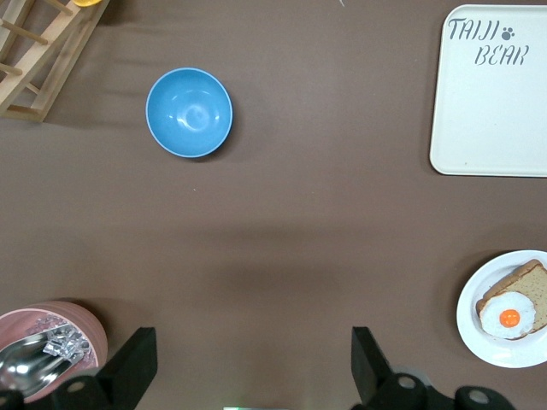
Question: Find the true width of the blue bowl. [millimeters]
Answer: 132 millimetres

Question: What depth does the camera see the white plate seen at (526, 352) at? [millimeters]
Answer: 588 millimetres

